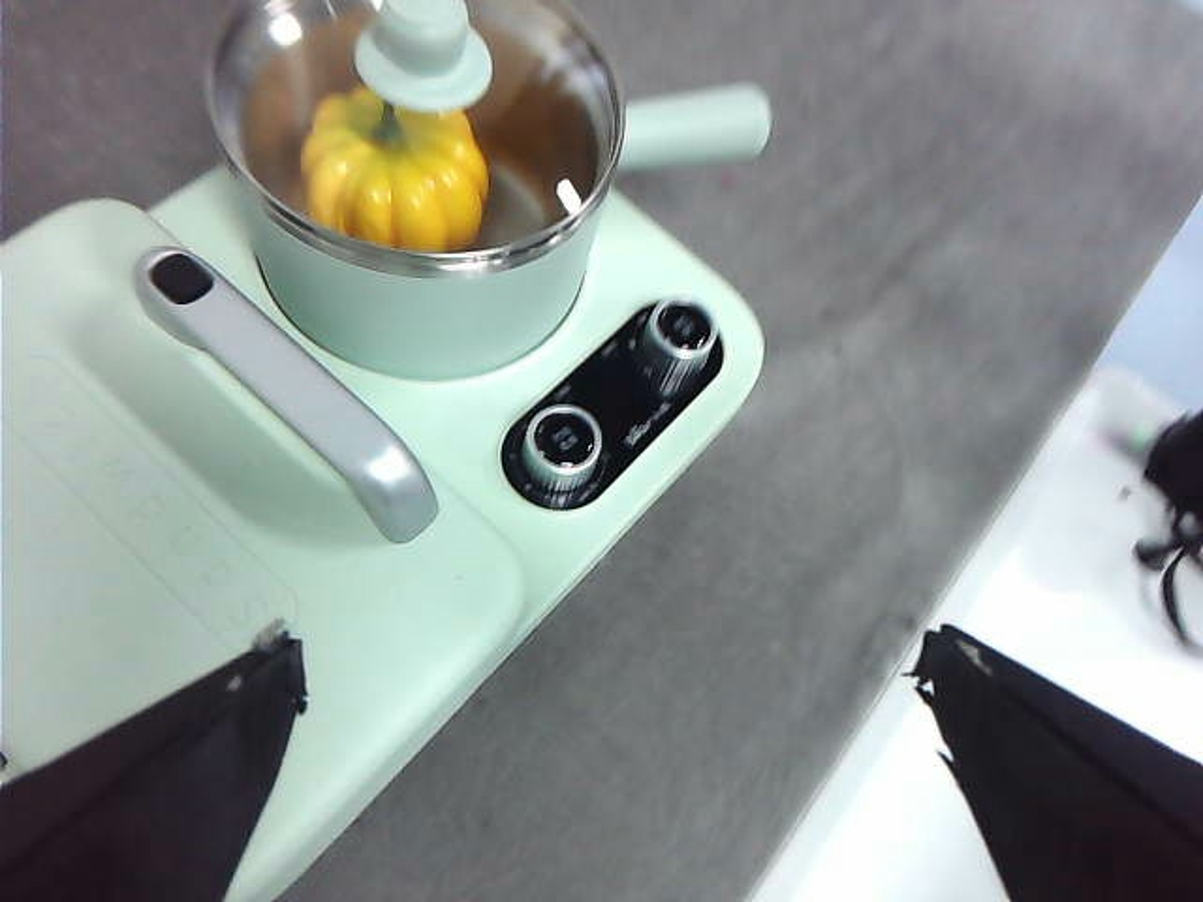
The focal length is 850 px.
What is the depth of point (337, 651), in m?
0.300
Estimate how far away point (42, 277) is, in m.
0.337
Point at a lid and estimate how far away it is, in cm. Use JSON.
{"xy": [437, 132], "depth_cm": 36.9}
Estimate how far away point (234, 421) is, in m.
0.327
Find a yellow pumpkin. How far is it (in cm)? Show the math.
Pixel: (395, 177)
Opposite edges: (302, 148), (485, 193)
Span in pixels = sqrt((485 - 302)**2 + (193 - 148)**2) = 188 px
Real span ~ 7.9 cm
Depth = focal length * real span / span in pixels = 850 * 7.9 / 188 = 35.7 cm
